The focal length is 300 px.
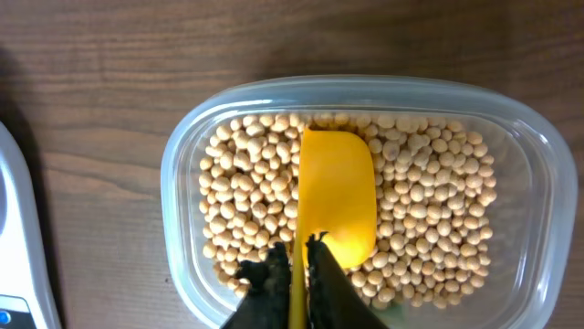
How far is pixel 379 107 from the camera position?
0.114 meters

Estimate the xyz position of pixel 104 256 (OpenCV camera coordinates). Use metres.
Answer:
(-0.147, 0.074, 0.233)

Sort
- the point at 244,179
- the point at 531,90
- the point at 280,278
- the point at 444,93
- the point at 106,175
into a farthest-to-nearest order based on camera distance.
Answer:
the point at 106,175 → the point at 531,90 → the point at 244,179 → the point at 444,93 → the point at 280,278

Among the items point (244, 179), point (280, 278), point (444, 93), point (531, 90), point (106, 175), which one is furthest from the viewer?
point (106, 175)

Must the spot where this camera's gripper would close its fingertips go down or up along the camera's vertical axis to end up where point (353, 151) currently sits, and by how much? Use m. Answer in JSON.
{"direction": "up", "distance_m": 0.039}

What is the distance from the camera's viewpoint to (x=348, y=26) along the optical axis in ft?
0.557

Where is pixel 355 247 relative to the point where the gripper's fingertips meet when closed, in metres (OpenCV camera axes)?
(0.025, -0.003, 0.017)

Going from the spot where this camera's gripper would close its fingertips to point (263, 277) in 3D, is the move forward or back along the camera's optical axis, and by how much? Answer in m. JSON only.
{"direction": "back", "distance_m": 0.018}

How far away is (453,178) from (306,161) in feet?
0.236

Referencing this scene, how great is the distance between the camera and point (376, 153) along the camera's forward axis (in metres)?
0.133

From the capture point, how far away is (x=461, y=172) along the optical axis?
0.136 m

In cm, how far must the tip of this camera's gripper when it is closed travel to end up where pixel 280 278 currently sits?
2.1

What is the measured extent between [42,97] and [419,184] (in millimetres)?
256

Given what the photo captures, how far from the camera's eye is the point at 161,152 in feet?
0.675

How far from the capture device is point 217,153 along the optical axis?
0.445 ft

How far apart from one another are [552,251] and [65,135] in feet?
0.945

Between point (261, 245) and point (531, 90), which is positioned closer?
point (261, 245)

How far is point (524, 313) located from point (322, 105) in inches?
4.52

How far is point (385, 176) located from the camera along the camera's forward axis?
0.137 m

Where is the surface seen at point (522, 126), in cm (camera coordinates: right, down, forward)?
(8.3, -1.3, 10.4)

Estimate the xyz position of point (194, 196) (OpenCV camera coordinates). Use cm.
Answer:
(-4.5, 1.6, 14.1)

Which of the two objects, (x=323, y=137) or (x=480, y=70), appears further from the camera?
(x=480, y=70)

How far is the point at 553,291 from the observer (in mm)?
112

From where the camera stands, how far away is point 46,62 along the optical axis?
205mm

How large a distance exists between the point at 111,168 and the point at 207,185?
0.118 meters
